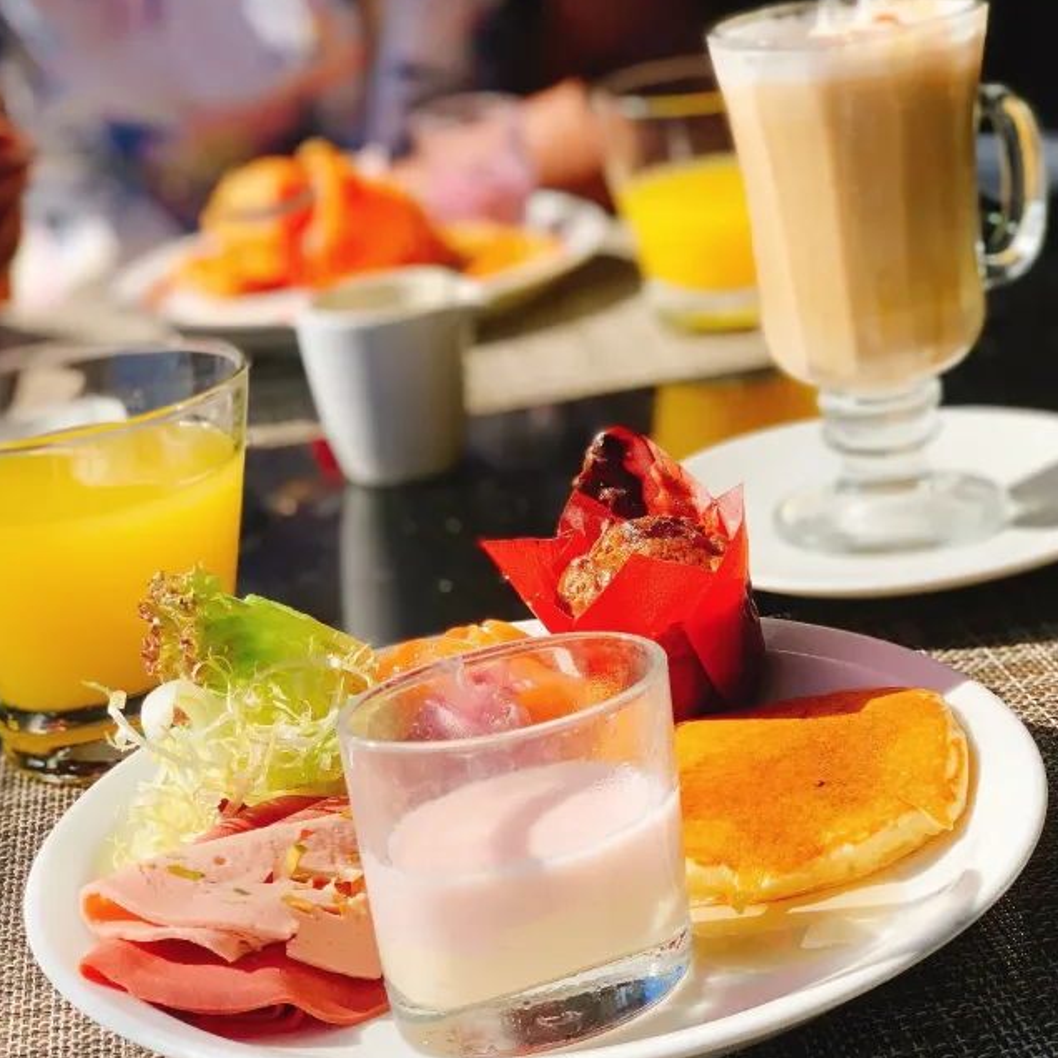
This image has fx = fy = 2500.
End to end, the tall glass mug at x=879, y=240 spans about 16 centimeters.
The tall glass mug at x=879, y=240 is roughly 8 centimeters across.
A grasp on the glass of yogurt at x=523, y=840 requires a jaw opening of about 6 centimeters.
